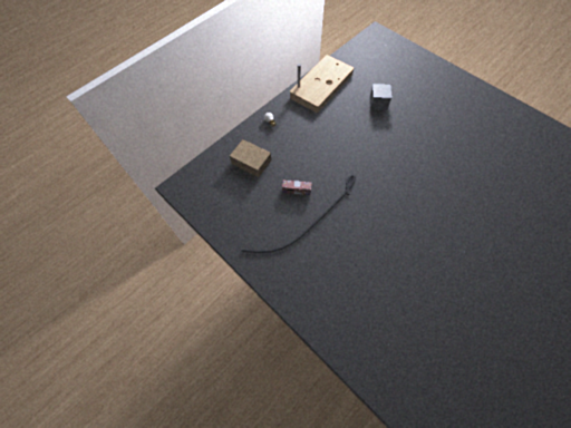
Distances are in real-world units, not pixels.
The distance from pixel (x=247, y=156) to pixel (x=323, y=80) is 32 centimetres.
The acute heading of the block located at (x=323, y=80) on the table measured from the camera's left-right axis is 53 deg.
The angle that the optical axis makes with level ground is 63 deg.
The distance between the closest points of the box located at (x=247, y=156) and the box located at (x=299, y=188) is 6 centimetres.
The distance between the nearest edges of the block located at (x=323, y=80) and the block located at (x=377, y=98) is 8 centimetres.
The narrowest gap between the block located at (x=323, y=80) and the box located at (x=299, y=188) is 23 centimetres.
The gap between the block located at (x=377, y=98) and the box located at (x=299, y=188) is 29 centimetres.
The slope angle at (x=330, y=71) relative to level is 0 deg.
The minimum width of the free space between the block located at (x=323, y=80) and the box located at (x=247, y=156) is 19 centimetres.
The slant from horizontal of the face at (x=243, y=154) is 1 deg.
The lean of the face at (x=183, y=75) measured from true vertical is 0 deg.
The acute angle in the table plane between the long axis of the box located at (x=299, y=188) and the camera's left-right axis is 6 deg.
